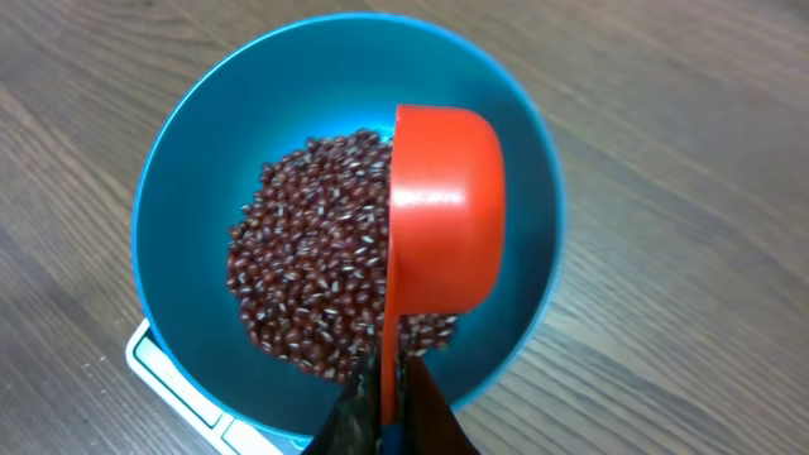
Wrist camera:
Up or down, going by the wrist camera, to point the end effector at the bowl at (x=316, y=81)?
up
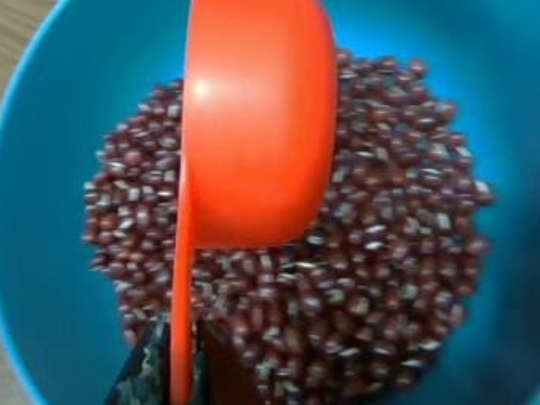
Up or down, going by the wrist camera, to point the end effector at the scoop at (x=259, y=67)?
up
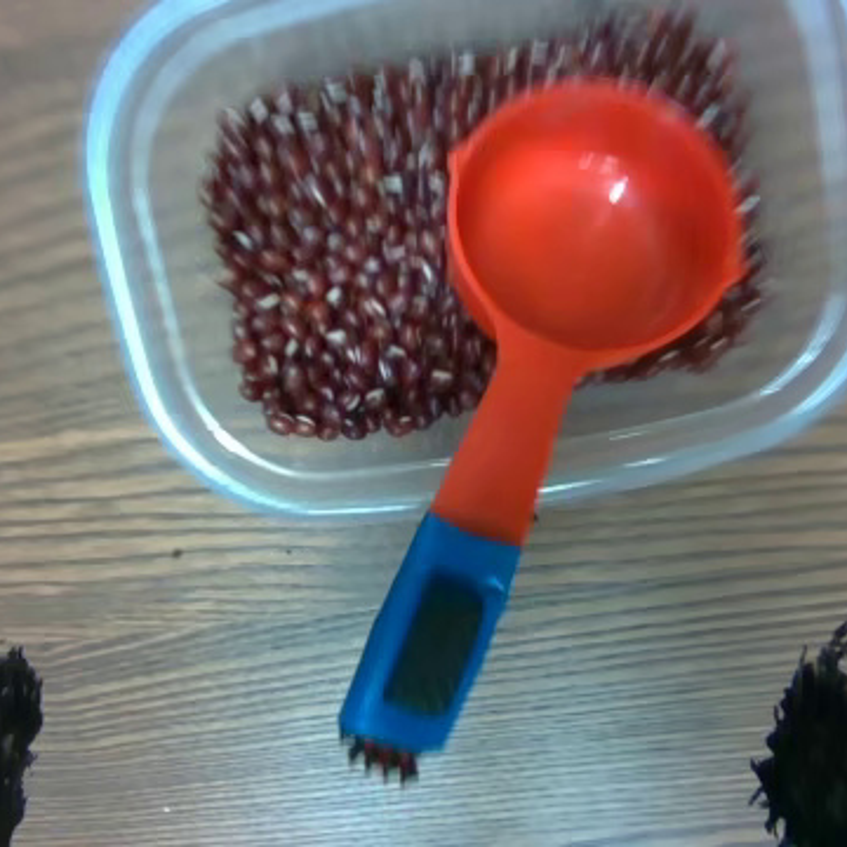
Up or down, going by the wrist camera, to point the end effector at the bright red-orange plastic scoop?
up
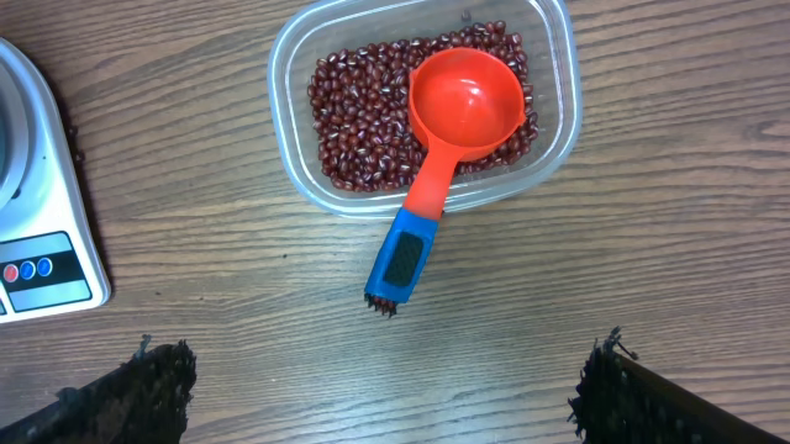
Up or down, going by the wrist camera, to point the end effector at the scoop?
up
